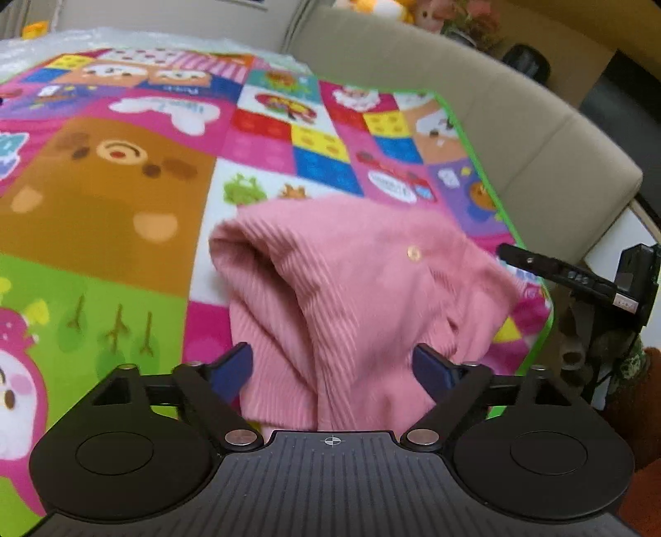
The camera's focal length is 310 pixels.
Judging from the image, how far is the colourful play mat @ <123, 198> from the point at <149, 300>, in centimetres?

9.3 cm

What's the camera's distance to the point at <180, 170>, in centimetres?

25.4 cm

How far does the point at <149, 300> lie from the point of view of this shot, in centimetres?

16.5 cm

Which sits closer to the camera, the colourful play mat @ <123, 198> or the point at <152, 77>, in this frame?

the colourful play mat @ <123, 198>

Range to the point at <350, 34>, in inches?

34.8 in

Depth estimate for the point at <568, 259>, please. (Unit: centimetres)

43.8 cm

